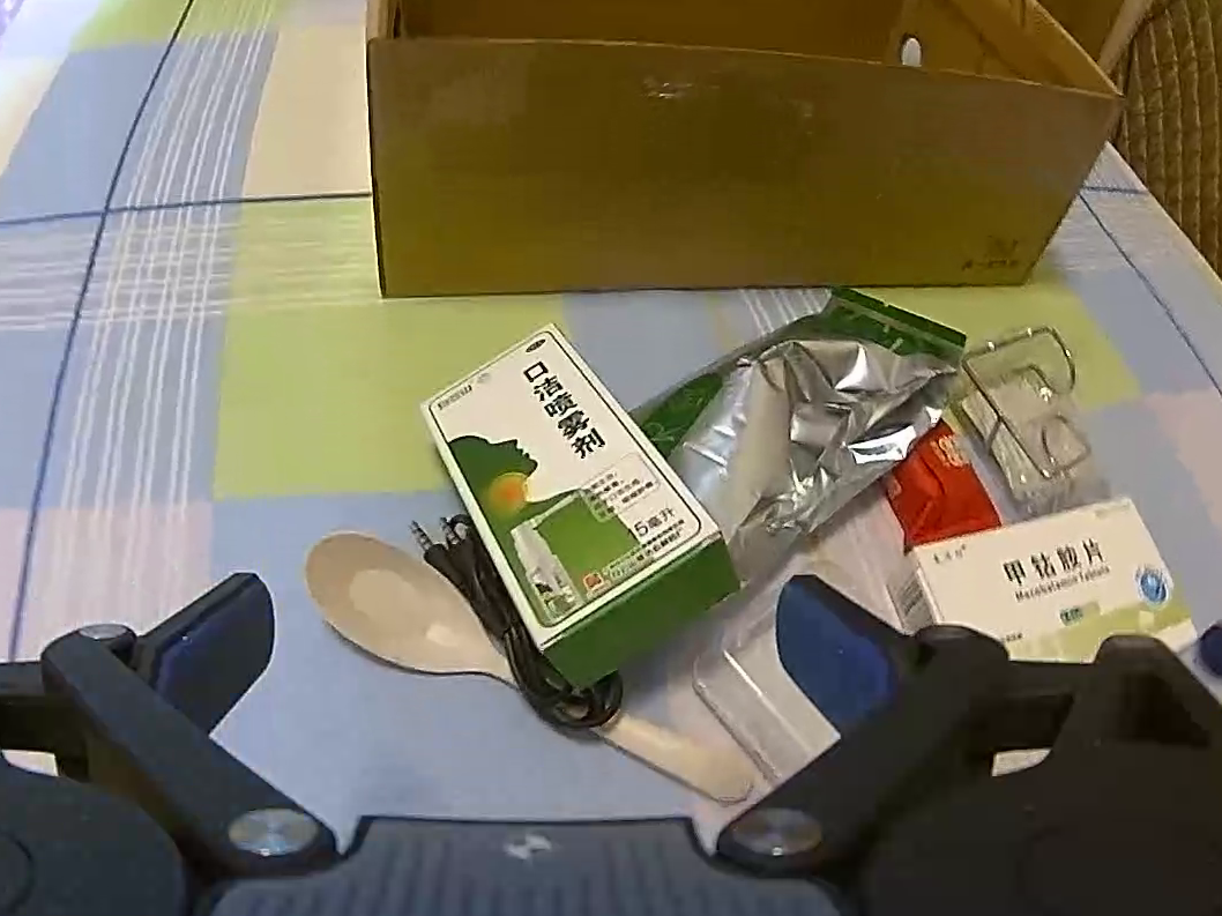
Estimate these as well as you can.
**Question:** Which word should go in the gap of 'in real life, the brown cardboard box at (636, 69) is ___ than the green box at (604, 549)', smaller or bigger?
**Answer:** Bigger

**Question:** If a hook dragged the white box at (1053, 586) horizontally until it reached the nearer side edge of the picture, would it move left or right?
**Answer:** Right

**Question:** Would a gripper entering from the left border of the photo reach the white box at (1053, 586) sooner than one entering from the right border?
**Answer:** No

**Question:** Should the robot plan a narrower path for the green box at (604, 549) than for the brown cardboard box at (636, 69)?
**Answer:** Yes

